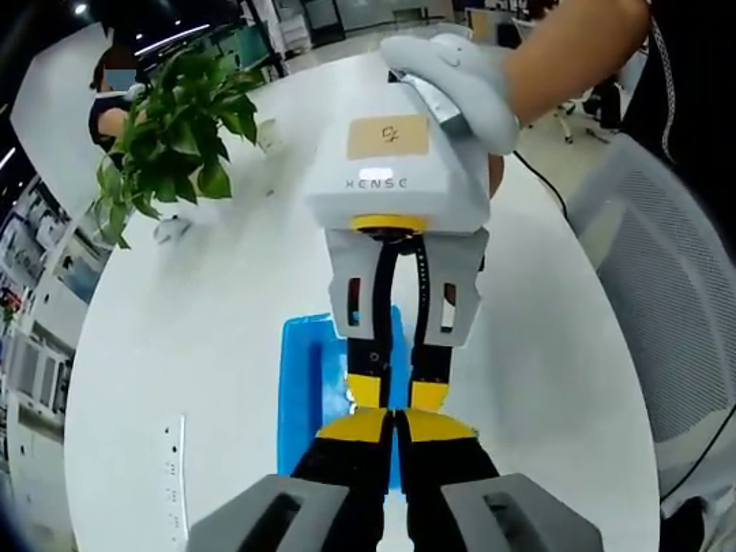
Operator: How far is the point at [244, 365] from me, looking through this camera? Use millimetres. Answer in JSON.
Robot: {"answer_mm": 334}
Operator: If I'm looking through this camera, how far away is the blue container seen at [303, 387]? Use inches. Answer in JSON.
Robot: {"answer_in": 11.2}
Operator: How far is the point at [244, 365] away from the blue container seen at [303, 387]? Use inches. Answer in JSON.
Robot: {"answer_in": 4.1}
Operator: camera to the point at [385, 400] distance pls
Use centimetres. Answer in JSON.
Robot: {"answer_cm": 15.7}
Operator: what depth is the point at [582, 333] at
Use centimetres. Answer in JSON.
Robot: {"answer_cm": 24.8}
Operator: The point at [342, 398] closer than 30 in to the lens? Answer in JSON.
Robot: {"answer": true}
